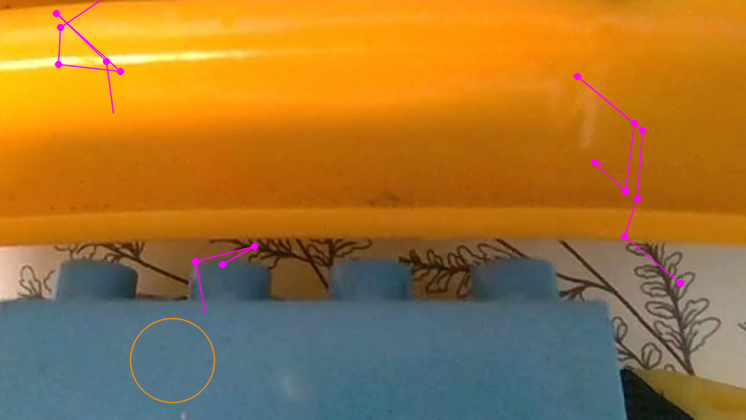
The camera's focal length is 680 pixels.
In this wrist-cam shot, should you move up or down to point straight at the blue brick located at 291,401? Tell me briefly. In the picture, up.
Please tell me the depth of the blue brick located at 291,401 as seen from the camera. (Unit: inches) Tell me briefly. Close to 2.7 inches.
